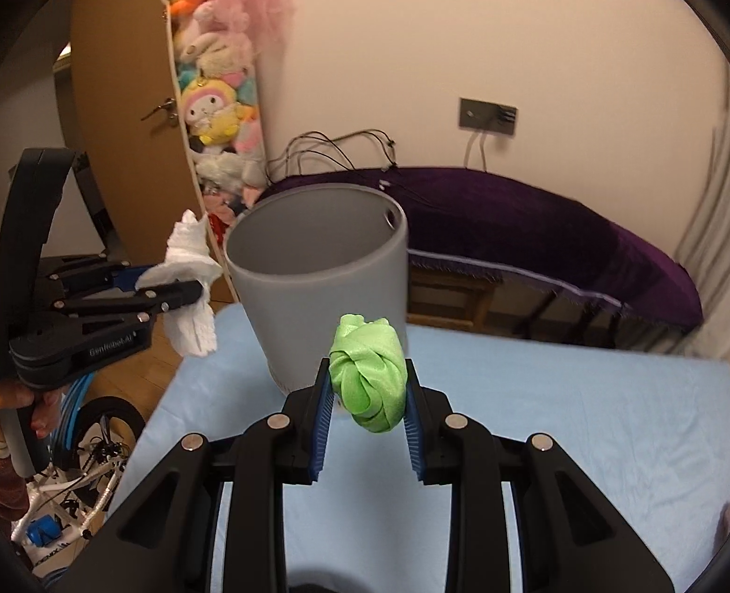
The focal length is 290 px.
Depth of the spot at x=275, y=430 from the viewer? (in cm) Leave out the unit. 7.4
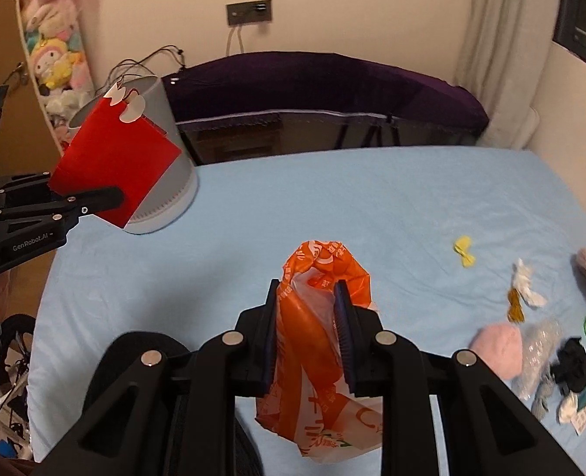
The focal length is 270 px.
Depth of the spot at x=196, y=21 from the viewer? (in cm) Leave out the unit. 70.7
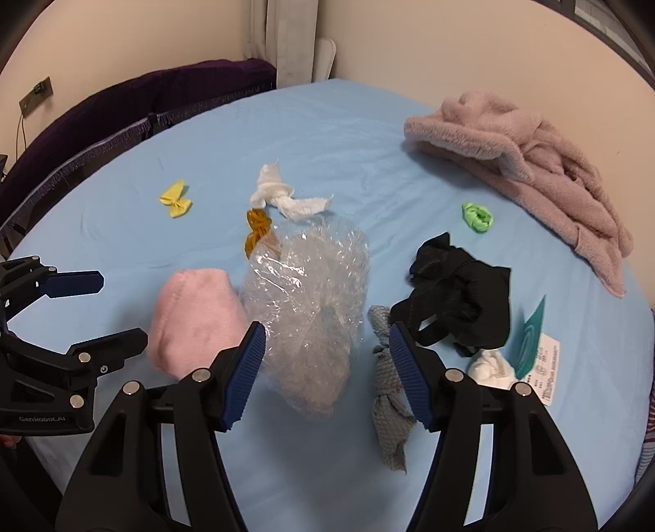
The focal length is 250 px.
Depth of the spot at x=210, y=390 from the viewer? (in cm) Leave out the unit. 7.0
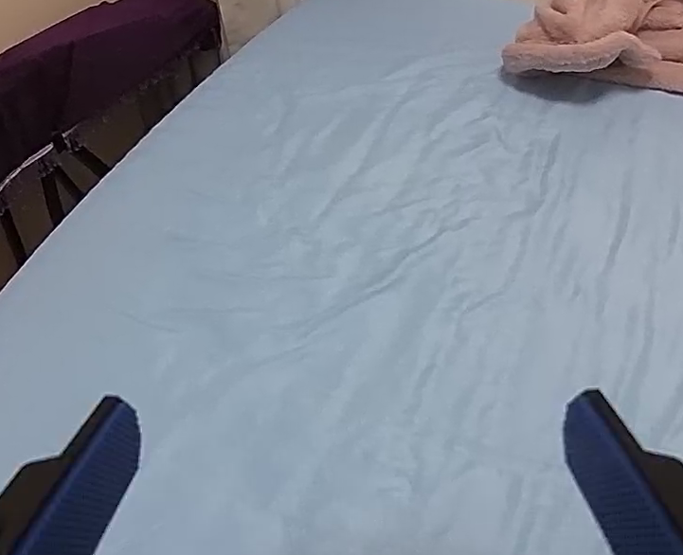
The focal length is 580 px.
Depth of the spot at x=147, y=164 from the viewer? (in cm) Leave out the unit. 82.4
